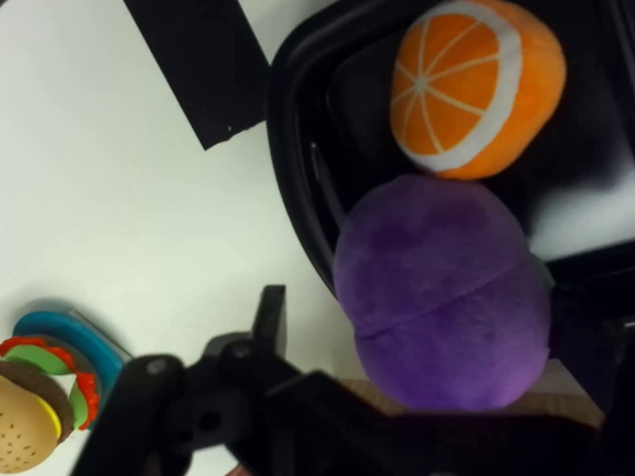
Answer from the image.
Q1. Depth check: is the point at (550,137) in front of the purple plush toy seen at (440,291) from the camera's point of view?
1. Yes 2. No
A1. 2

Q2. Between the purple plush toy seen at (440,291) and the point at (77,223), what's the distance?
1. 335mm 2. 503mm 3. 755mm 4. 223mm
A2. 4

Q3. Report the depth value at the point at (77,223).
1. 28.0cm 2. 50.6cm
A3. 1

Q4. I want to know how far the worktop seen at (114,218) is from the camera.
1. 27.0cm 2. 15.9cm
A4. 1

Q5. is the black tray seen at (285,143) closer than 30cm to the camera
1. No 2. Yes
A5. 2

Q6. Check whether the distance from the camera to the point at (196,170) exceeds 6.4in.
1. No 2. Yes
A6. 2

